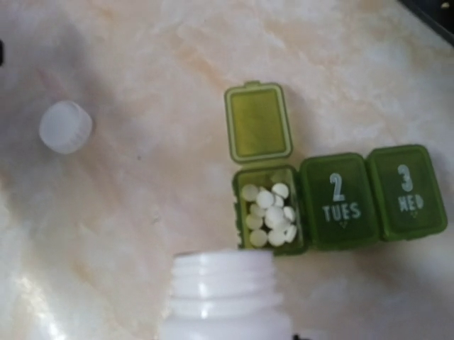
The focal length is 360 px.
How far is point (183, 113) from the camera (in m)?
0.20
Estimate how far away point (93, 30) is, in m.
0.24
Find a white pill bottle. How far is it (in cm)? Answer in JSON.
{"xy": [225, 299], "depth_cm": 7.5}
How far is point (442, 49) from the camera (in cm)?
19.2
